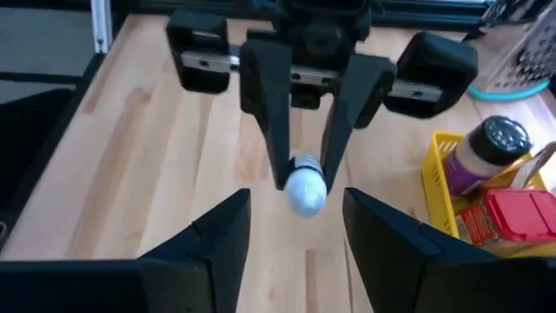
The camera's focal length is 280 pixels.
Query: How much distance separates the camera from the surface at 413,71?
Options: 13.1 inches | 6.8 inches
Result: 6.8 inches
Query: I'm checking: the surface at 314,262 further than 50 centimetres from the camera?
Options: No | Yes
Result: No
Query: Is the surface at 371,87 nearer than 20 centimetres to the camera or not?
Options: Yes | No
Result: Yes
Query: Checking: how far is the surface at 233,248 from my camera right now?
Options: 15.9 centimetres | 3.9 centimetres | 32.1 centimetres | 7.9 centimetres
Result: 7.9 centimetres
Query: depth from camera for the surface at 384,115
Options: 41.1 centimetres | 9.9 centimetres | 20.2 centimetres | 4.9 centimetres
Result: 41.1 centimetres
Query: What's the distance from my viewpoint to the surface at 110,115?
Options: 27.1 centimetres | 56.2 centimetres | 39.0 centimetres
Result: 39.0 centimetres
